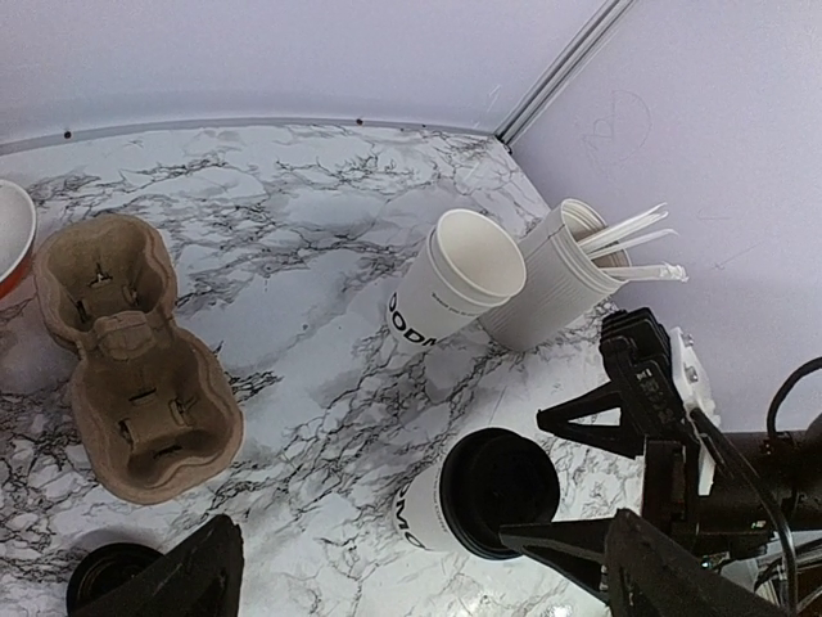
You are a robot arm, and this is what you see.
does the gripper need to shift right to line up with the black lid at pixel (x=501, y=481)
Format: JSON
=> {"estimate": true}
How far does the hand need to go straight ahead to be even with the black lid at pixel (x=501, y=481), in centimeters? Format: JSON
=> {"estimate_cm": 12.4}
